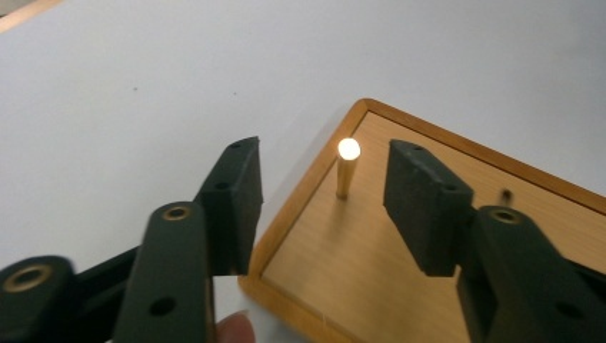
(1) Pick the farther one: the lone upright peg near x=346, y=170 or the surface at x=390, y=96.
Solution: surface at x=390, y=96
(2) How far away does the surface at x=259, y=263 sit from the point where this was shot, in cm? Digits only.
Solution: 12.8
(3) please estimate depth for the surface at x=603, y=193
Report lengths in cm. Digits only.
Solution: 16.7
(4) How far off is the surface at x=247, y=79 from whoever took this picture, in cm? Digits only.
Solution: 21.1
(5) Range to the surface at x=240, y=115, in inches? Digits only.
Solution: 7.7
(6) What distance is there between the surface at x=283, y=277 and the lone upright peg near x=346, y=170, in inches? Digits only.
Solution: 2.0
